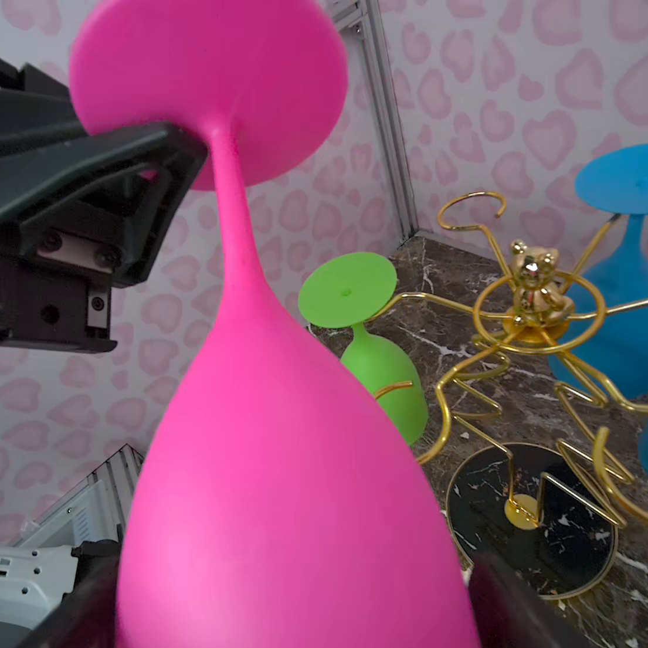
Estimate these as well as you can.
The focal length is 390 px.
Query: How far must the end effector travel sideways and vertically to aim directly at the bowl at (286, 487), in inches? Use signs: + is right and down.
Result: (+0.0, -1.5)
